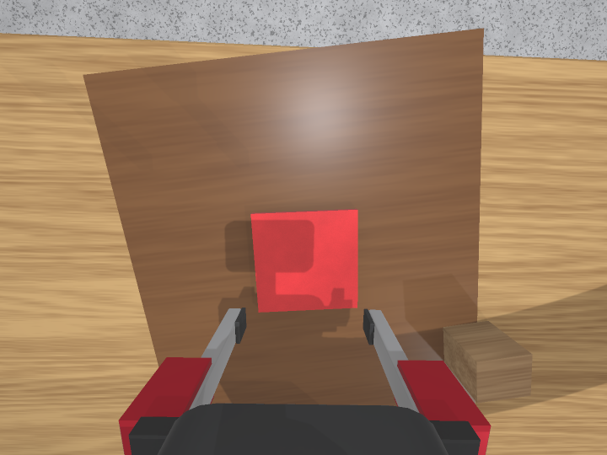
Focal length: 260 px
Question: Does the spot at x=263, y=196 lie beyond 50 centimetres of the camera? Write 1 for yes and 0 for no.
Answer: 0

Question: Estimate the camera's range to the tile seen at x=306, y=259. In cm, please. Roughly is fine. Write numbers in words.
Answer: Twenty-one centimetres

Question: What distance is the spot at x=58, y=443 from the camera at in cm? Roughly is fine. Write numbers in words.
Answer: Twenty-five centimetres

Question: How far away does the block seen at x=487, y=361 sit from the point where this was shot in cm? Roughly is fine. Write numbers in words.
Answer: Nineteen centimetres

Question: Depth reading at the spot at x=38, y=44 in cm? Roughly is fine. Write numbers in words.
Answer: Eighteen centimetres

Question: Would you say the spot at x=364, y=145 lies more than 30 centimetres from where the camera is? Write 1 for yes and 0 for no.
Answer: 0

